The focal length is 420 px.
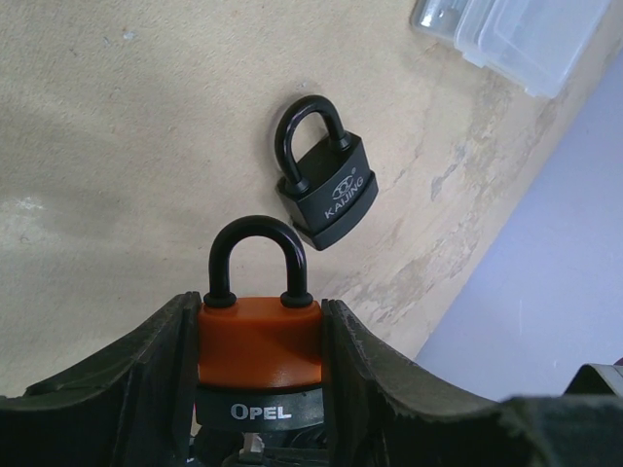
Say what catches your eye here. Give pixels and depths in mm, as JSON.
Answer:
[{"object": "orange padlock", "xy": [259, 341], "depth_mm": 126}, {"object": "black KAIJING padlock", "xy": [325, 190], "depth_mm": 223}]

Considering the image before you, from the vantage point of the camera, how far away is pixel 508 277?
0.722 meters

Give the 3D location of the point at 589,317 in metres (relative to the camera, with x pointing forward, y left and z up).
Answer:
(0.658, -0.422, -0.128)

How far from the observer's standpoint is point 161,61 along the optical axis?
0.149m

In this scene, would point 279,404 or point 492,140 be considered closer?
point 279,404

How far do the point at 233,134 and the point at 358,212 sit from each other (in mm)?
95

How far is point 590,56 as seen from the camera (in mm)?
561

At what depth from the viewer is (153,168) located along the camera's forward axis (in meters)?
0.168

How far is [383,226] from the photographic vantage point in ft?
1.180

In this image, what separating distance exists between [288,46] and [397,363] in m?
0.153

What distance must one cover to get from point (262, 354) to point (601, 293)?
0.699 meters

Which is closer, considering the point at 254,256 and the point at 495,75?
the point at 254,256

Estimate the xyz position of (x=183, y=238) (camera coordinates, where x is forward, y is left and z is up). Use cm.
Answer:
(20.1, 6.3, -0.3)

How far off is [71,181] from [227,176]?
0.072 metres

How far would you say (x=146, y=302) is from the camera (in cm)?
20.4

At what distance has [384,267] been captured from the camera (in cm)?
41.1

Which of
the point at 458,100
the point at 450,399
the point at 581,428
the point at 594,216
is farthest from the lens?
the point at 594,216

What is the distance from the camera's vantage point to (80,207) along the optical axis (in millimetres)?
153
